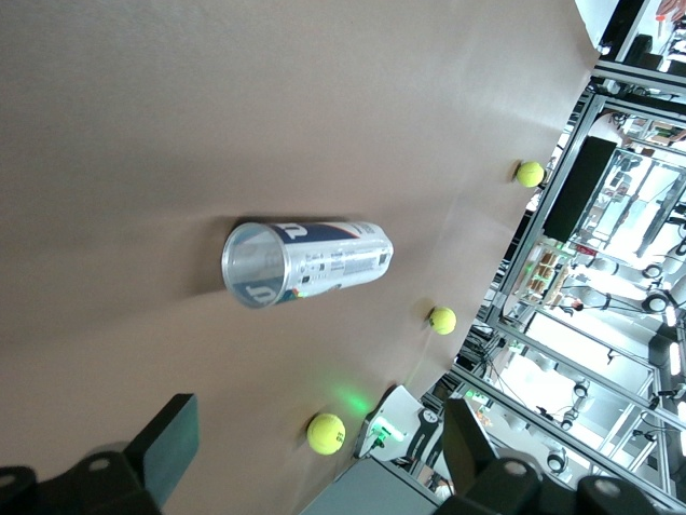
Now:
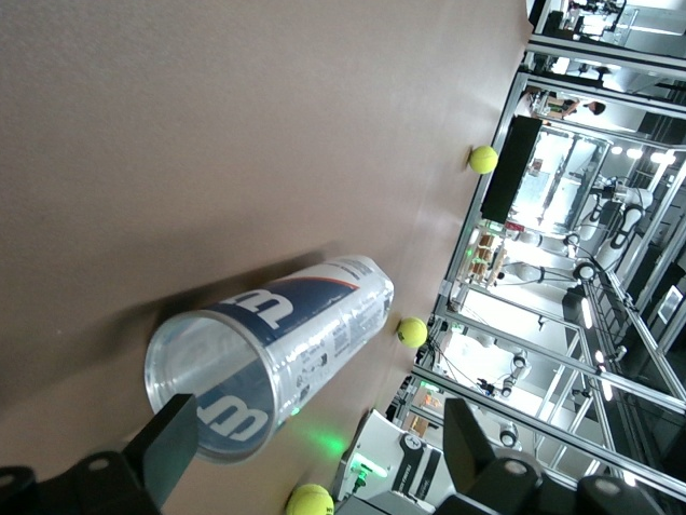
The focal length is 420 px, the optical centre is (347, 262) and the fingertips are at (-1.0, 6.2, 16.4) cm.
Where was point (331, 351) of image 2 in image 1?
[328, 264]
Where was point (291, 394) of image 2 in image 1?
[296, 275]
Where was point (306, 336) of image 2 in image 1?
[311, 248]
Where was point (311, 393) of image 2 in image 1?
[311, 284]
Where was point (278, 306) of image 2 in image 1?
[298, 230]
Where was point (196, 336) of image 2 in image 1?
[255, 244]
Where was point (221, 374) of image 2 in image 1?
[264, 274]
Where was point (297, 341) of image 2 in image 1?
[304, 248]
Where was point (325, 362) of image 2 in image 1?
[322, 268]
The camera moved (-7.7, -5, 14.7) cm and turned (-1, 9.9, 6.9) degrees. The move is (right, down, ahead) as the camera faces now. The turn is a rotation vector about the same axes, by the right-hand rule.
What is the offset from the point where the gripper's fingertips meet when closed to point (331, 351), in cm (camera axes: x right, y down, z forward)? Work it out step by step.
Same point in image 1: (328, 264)
Lens distortion: small
With the camera's turn undone = (328, 264) rotated by (1, -9.9, -6.9) degrees = (254, 263)
Disparity in y = 263 − 351 = -88 px
Pixels from centre = 263 − 262 = 1 px
Depth = (focal length × move down − pixels from centre × move ahead) ÷ disparity = (420 × (-5) − 1 × 14.7) ÷ (-88) = (-2100 − 14.7) ÷ (-88) = -2114.7 ÷ (-88) = 24.0 cm
Right of the camera = (x − centre x) × depth ÷ focal length = (331 − 347) × 24.0 ÷ 420 = -0.9 cm
Down from the camera = (y − centre y) × depth ÷ focal length = (351 − 262) × 24.0 ÷ 420 = 5.1 cm
Offset = (right, down, depth) − fingertips = (-0.9, 5.1, 24.0) − (-1.0, 6.2, 16.4) = (0.1, -1.1, 7.6) cm
Would the fingertips close on that exact spot? no
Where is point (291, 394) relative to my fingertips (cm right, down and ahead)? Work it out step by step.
Same point in image 1: (296, 275)
Lens distortion: small
With the camera's turn undone = (296, 275) rotated by (1, -9.9, -6.9) degrees = (222, 279)
Disparity in y = 279 − 394 = -115 px
Pixels from centre = 279 − 262 = 17 px
Depth = (focal length × move down − pixels from centre × move ahead) ÷ disparity = (420 × (-5) − 17 × 14.7) ÷ (-115) = (-2100 − 249.9) ÷ (-115) = -2349.9 ÷ (-115) = 20.4 cm
Right of the camera = (x − centre x) × depth ÷ focal length = (291 − 347) × 20.4 ÷ 420 = -2.7 cm
Down from the camera = (y − centre y) × depth ÷ focal length = (394 − 262) × 20.4 ÷ 420 = 6.4 cm
Offset = (right, down, depth) − fingertips = (-2.7, 6.4, 20.4) − (-1.0, 6.2, 16.4) = (-1.7, 0.2, 4.0) cm
Would the fingertips close on that exact spot? no
